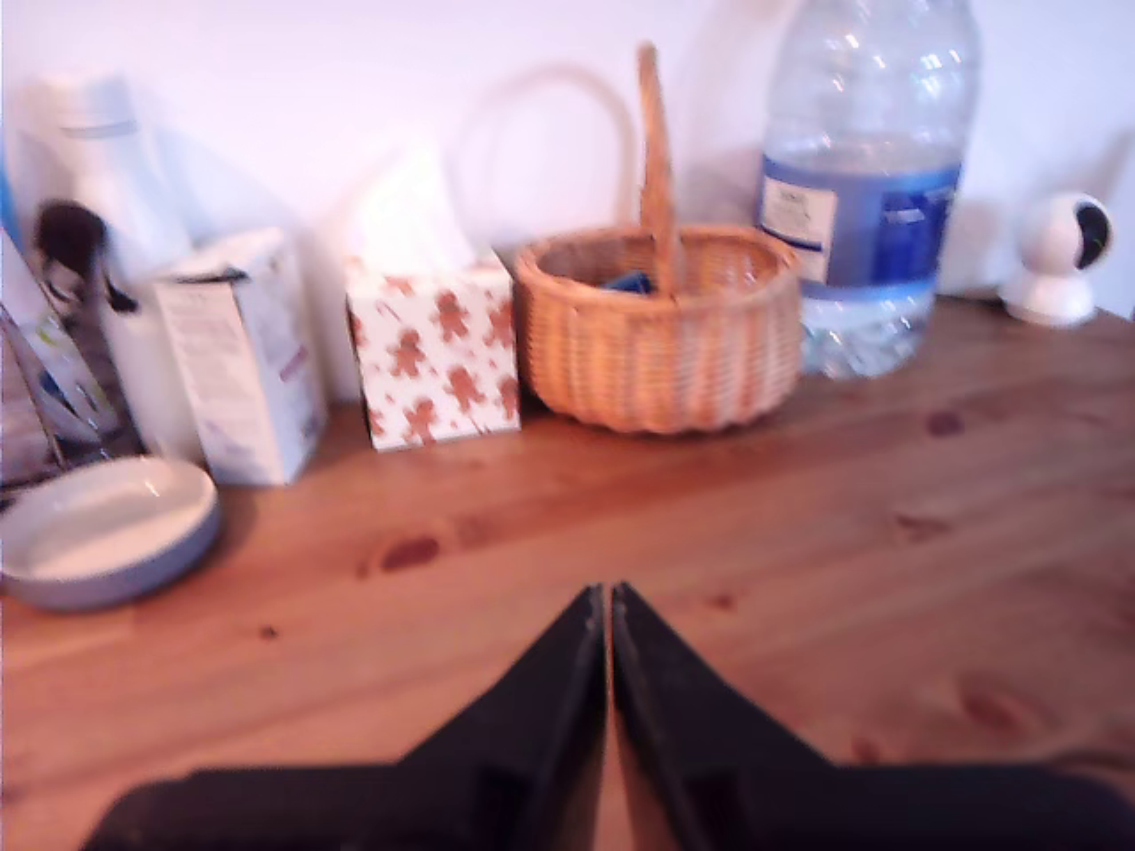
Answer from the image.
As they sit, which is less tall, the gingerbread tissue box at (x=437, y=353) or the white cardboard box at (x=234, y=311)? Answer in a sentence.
It's the gingerbread tissue box.
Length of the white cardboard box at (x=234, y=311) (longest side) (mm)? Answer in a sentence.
It comes to about 167 millimetres.
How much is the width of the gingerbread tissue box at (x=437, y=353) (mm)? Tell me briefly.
roughly 110 millimetres
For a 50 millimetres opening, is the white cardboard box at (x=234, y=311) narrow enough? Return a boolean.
False
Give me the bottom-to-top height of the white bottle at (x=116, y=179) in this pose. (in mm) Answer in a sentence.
Its top is 259 millimetres up.
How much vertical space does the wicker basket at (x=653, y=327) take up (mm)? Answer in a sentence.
Its top is 122 millimetres up.
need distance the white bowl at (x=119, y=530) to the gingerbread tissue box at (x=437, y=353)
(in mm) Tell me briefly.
Just about 229 millimetres.
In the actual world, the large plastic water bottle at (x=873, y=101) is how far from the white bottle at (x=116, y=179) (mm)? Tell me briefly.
About 501 millimetres, straight-line.
